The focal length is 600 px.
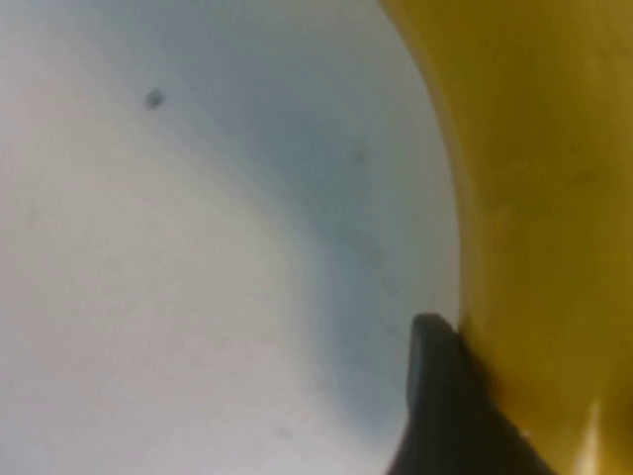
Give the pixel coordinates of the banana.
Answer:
(554, 198)

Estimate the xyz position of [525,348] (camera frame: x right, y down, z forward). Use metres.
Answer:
(0.037, 0.017, 0.105)

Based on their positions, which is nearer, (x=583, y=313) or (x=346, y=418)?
(x=583, y=313)

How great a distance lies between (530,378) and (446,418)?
1.30 inches

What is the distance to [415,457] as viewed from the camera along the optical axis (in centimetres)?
7.0

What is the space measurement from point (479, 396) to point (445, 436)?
13 millimetres

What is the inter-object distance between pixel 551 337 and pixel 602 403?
0.015m

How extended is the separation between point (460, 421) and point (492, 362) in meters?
0.033

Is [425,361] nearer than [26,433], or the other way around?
[425,361]

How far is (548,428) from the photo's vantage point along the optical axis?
107 millimetres

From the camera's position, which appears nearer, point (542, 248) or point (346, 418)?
point (542, 248)

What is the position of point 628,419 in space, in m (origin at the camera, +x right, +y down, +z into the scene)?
(0.054, 0.029, 0.105)

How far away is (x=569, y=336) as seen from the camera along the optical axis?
0.103 meters

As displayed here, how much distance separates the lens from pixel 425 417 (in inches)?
3.15

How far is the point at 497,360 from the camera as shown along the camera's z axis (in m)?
0.108

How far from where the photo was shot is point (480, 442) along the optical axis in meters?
0.073

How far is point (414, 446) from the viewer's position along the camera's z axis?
0.239ft

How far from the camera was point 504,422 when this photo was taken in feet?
0.258
